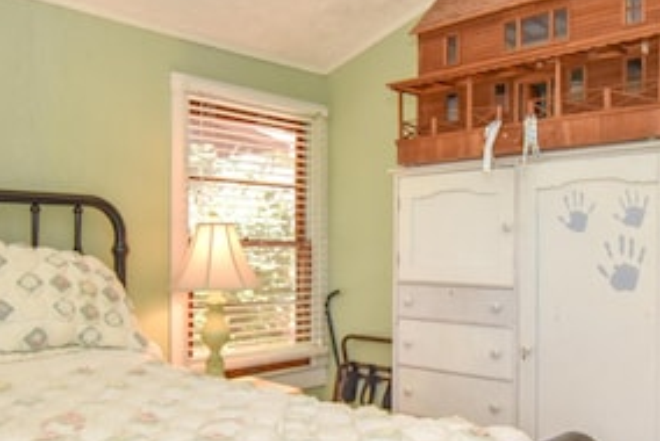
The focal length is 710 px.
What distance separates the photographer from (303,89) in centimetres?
383

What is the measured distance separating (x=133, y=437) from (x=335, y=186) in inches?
99.4

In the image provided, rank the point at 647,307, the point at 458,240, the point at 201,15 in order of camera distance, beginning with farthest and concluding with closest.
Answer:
the point at 201,15 → the point at 458,240 → the point at 647,307

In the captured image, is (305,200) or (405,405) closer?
(405,405)

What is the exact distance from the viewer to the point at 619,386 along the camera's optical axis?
216 cm

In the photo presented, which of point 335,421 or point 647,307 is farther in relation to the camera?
point 647,307

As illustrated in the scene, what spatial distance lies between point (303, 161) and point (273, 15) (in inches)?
32.4

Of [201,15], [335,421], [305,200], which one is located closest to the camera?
[335,421]

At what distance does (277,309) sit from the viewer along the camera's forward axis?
12.0 ft

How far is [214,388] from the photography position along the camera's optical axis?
6.55ft

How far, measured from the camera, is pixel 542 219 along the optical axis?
2351 millimetres

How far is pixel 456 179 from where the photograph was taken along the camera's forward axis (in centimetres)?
260

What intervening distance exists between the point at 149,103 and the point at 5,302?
122 cm

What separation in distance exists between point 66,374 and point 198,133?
1.54m

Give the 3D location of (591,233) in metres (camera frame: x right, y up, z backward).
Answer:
(0.83, -0.04, -2.23)

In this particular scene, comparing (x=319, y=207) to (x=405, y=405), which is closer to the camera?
(x=405, y=405)

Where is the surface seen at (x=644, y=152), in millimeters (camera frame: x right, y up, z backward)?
(948, 202, -2145)

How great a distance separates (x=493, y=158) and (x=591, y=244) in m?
0.47

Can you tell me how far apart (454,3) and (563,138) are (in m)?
0.99

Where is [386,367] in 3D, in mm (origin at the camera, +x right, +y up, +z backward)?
(280, -730, -3431)

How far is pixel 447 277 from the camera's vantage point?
8.48ft

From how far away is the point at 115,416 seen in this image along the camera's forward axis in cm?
164

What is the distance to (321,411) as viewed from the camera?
170 cm
